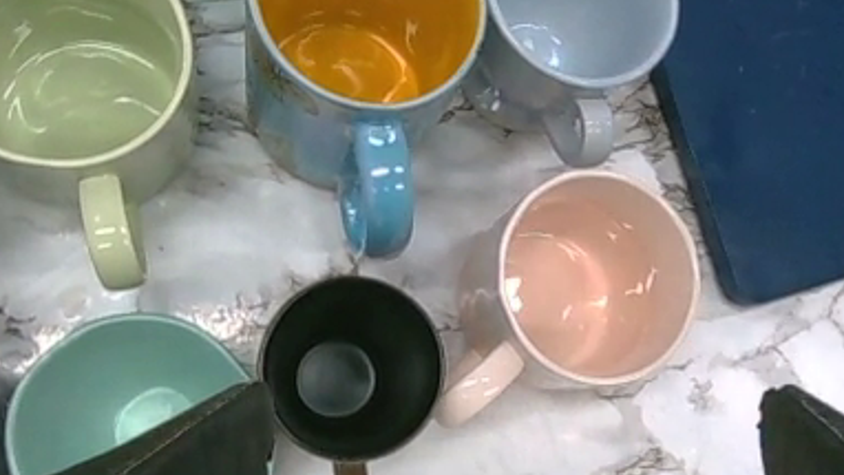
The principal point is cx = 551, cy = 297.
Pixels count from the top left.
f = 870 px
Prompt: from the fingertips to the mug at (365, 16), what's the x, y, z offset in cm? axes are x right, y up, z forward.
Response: (-7.9, 14.7, 24.6)

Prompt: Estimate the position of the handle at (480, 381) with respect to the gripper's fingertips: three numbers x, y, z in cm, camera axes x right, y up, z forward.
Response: (-2.1, -1.3, 18.6)

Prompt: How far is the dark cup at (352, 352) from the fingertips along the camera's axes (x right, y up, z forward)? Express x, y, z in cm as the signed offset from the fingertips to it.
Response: (-8.3, -0.6, 23.9)

